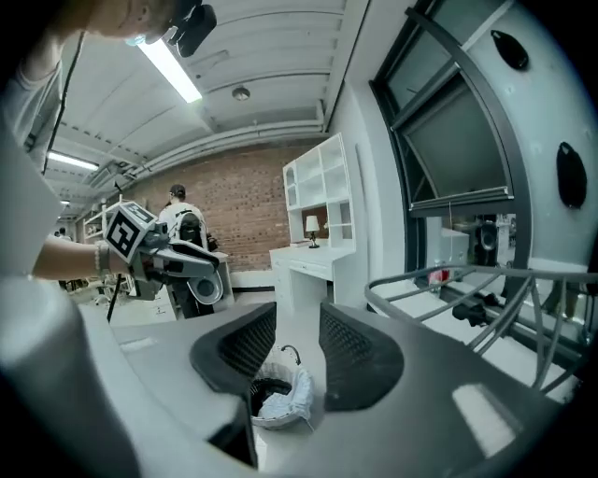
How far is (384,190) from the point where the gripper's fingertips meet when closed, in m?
1.292

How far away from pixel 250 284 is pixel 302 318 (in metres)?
1.127

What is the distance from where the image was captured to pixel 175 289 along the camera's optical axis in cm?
110.5

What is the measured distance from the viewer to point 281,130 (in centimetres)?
180.8

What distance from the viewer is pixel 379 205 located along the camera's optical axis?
1082 millimetres

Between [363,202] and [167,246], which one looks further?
[363,202]

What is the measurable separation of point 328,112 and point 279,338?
2840 millimetres

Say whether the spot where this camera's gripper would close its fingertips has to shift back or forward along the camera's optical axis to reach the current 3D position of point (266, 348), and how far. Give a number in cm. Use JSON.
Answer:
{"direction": "back", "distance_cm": 2.1}

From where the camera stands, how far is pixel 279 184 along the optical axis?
2146 millimetres

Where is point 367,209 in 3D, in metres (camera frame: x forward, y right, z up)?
(1.287, 0.692, 0.231)

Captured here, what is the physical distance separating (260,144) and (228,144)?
520mm

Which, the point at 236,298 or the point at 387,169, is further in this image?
the point at 236,298

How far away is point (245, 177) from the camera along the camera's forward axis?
213.2 centimetres

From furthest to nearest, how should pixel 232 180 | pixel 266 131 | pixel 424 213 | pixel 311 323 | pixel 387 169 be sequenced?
1. pixel 232 180
2. pixel 266 131
3. pixel 311 323
4. pixel 387 169
5. pixel 424 213

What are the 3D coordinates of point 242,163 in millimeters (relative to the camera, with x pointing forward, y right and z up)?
(2118, -893, 1146)

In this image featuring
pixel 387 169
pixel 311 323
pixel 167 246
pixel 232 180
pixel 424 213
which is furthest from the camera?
pixel 232 180

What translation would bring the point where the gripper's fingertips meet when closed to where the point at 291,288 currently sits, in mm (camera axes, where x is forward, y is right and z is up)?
(1363, -44, -550)

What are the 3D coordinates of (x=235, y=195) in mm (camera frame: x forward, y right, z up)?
(2144, -979, 608)

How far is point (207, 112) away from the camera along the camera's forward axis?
4.824 feet

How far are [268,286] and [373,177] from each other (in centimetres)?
205.2

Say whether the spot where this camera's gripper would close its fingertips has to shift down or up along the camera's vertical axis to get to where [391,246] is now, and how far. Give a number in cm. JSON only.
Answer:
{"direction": "down", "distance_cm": 6.6}

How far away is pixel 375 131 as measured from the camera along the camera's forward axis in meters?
1.040

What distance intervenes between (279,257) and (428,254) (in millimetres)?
1523

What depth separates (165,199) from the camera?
2.127 metres

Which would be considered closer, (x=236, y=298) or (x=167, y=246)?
(x=167, y=246)

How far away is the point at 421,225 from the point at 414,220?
4.00 inches

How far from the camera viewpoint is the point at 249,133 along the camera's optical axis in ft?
5.850
